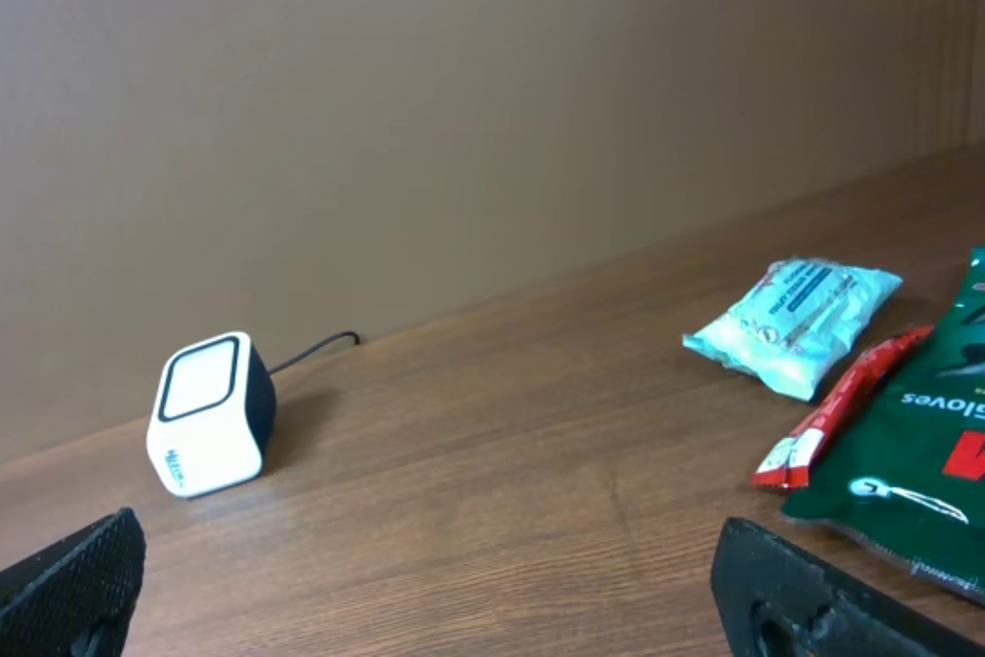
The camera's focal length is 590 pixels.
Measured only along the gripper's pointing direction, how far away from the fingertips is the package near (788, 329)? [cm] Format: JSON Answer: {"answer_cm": 27}
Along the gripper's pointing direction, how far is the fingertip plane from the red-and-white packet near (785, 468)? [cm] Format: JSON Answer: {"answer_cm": 17}
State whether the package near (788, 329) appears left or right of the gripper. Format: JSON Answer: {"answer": "right"}
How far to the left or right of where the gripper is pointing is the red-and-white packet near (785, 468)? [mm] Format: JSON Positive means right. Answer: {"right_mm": 176}
